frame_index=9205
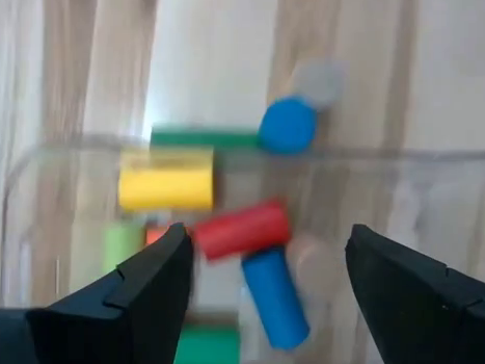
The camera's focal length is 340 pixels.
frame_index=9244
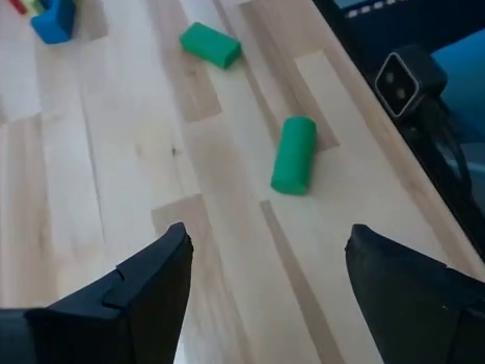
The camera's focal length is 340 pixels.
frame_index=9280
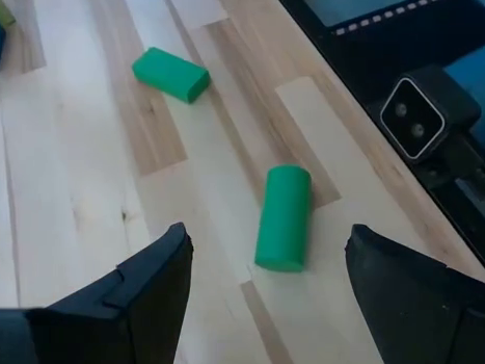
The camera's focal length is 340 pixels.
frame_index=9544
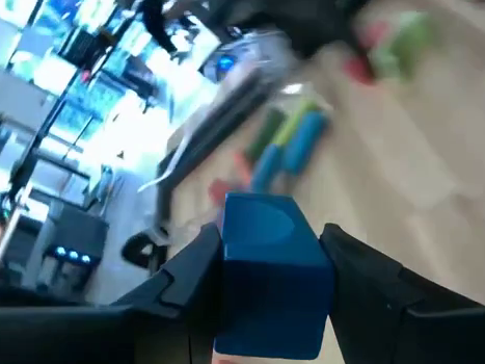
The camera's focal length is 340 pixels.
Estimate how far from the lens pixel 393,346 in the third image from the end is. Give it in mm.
approx. 80 mm
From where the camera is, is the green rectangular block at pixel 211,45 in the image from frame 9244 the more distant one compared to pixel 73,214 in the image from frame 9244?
yes
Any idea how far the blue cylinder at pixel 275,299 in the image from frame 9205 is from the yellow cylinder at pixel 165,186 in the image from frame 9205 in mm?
approx. 101 mm
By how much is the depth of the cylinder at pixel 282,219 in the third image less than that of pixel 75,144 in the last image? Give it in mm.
3883 mm
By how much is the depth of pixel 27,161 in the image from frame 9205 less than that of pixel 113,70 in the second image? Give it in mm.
116 mm
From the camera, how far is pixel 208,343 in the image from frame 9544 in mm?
approx. 78 mm
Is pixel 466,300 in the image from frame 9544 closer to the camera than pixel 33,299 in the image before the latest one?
yes
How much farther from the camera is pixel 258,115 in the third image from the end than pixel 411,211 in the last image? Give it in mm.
50 mm
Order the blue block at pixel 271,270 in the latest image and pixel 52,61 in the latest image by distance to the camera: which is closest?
the blue block at pixel 271,270 in the latest image
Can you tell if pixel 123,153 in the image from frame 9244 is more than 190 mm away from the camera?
yes
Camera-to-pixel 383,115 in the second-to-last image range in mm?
approx. 238 mm
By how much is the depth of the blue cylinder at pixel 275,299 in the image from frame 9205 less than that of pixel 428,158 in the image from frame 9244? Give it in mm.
71 mm
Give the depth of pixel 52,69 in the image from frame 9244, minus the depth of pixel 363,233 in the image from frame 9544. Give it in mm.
69 mm
